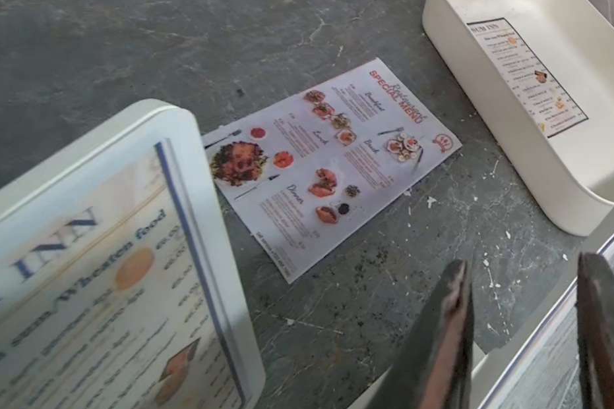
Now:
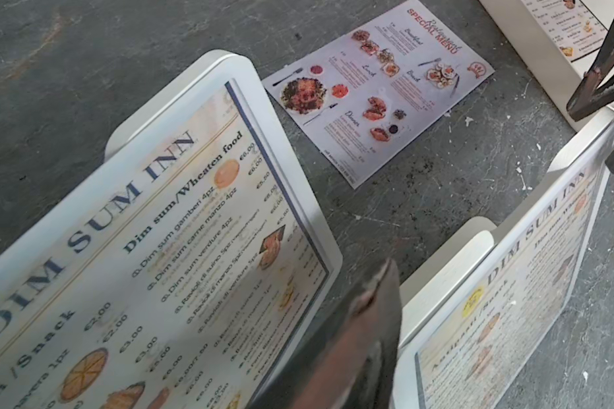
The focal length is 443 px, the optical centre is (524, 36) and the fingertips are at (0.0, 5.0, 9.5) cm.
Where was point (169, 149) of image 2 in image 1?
[58, 233]
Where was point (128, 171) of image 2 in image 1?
out of view
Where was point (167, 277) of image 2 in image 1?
out of view
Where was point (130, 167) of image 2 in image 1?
out of view
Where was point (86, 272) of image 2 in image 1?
out of view
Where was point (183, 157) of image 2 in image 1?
[76, 245]
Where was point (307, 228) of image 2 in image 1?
[227, 339]
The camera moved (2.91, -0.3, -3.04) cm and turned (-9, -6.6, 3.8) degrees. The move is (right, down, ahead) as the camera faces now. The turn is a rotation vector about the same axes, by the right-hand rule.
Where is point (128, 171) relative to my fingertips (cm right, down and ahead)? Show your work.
In image 1: out of view, so can't triangulate
Depth by eye ~ 17.2 cm
Right of the camera ~ -15.4 cm
Down from the camera ~ 5.0 cm
From the fingertips = (right, down, depth) - fingertips = (-15.4, 5.0, 17.2) - (0.0, 5.0, 9.5) = (-15.4, 0.0, 7.7) cm
Between the fingers? no
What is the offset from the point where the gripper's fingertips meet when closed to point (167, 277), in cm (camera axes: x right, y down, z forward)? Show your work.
In image 1: out of view, so can't triangulate
Depth by eye ~ 19.9 cm
Right of the camera ~ -16.0 cm
Down from the camera ~ 10.2 cm
From the fingertips = (right, down, depth) - fingertips = (-16.0, 10.2, 19.9) - (0.0, 5.0, 9.5) = (-16.0, 5.2, 10.4) cm
Between the fingers? no
